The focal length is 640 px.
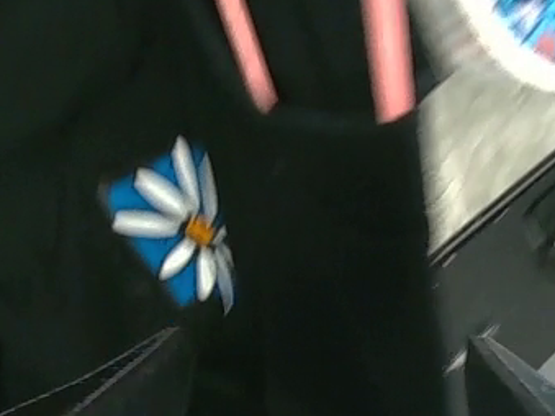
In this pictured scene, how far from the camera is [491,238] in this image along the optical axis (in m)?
0.461

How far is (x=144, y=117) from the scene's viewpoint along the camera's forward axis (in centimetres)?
37.9

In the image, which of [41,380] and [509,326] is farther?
[509,326]

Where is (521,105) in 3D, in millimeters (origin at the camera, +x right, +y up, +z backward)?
(189, 79, -486)

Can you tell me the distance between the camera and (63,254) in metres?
0.358

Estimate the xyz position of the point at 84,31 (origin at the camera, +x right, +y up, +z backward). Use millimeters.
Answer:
(-98, 89, -352)

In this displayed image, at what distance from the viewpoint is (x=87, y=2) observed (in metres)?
0.350

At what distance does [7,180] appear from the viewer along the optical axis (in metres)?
0.352

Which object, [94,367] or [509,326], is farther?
[509,326]

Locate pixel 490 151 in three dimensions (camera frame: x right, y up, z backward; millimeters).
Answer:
(160, 43, -473)

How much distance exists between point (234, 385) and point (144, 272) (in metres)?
0.084

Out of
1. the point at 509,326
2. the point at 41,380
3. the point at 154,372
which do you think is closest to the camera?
the point at 154,372

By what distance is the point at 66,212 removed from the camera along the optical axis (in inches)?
14.27

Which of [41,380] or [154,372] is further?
[41,380]

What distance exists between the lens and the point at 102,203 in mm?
371

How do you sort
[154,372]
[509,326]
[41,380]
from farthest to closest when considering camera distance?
[509,326] > [41,380] > [154,372]

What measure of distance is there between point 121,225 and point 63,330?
0.065 meters

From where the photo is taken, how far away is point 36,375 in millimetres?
347

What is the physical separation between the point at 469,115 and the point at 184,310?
0.251m

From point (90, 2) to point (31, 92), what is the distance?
5.5cm

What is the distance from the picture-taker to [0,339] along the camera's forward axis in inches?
13.65

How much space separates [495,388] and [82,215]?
0.966 ft

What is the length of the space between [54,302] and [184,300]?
0.069m
